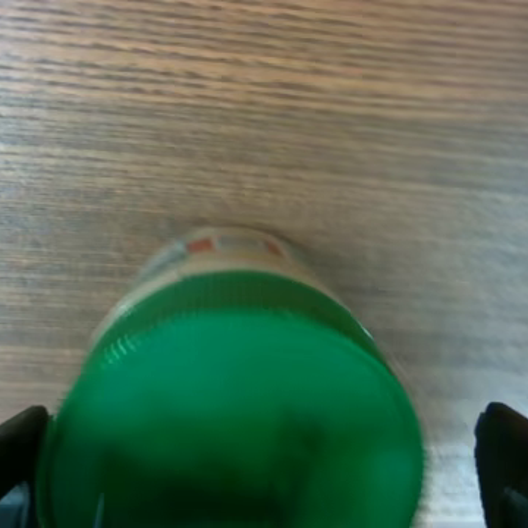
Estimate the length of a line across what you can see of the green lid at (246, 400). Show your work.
True size ≈ 5.3 cm
Edges: (68, 400), (406, 400)
Apparent size = 406 − 68 = 338 px
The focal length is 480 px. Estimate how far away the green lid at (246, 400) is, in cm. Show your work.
Depth = focal length × true size / apparent size = 480 × 5.3 / 338 = 7.5 cm
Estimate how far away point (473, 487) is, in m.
0.186
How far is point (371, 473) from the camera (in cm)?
7.9
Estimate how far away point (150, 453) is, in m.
0.073
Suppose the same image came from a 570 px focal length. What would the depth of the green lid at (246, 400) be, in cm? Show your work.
Depth = focal length × true size / apparent size = 570 × 5.3 / 338 = 8.9 cm
